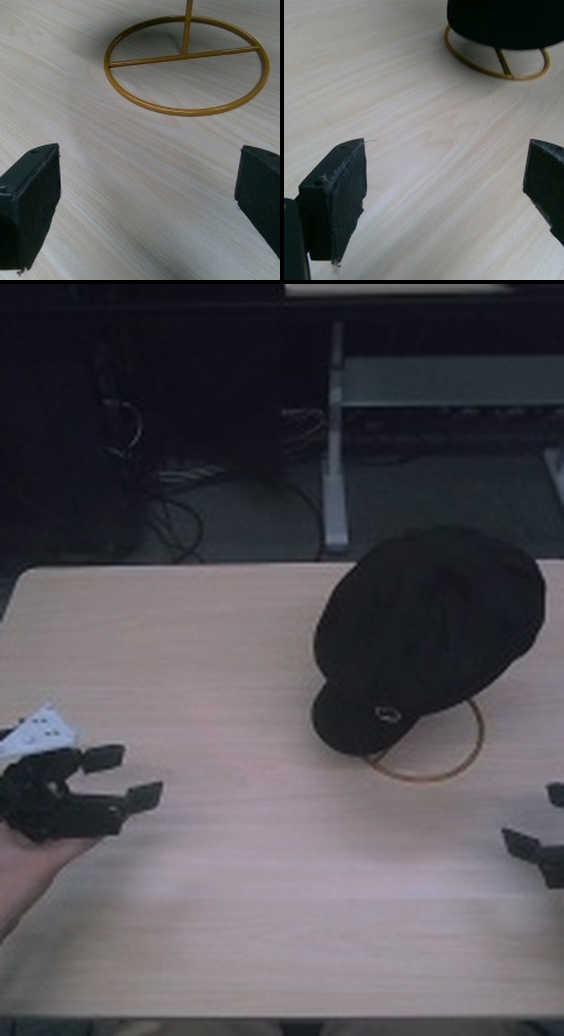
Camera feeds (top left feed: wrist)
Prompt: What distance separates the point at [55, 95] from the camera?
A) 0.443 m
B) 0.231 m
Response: B

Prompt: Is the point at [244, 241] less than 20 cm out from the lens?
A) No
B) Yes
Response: B

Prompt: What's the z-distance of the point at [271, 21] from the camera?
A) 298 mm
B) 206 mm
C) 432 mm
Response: A

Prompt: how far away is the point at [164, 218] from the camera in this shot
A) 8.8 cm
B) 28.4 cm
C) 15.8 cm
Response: C

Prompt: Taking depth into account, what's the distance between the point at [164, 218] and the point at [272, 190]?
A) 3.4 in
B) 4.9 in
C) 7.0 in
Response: A

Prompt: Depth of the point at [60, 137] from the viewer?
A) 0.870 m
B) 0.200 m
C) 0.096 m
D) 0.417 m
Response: B

